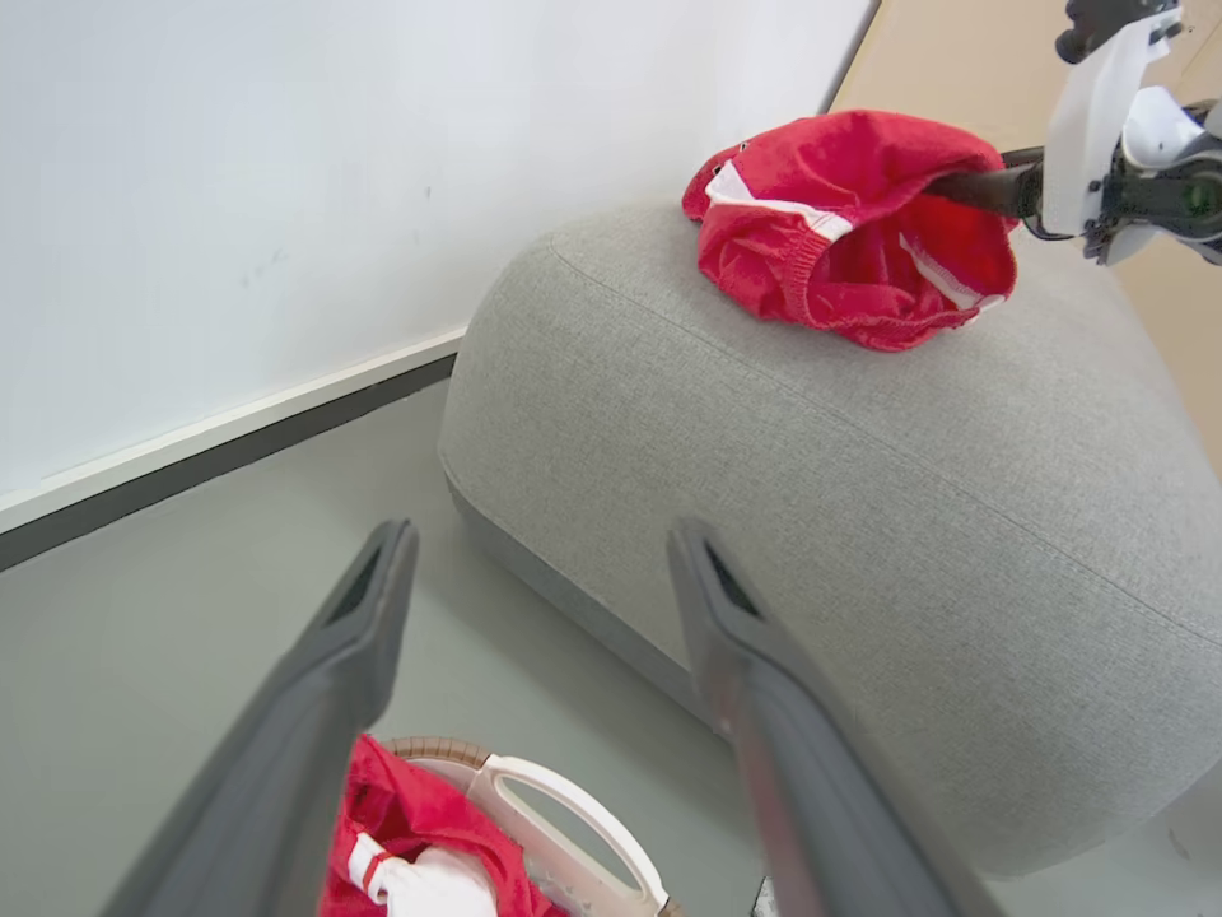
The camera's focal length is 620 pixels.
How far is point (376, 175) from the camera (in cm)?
57.0
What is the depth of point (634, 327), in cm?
41.0
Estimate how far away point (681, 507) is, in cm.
41.1
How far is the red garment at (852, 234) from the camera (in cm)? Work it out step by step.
True span: about 14.7 cm
Edge pixels: (828, 115), (875, 348)
Span in the image = sqrt((875 - 828)^2 + (348 - 115)^2) = 238 px
Distance = focal length * true span / span in the image = 620 * 14.7 / 238 = 38.3 cm
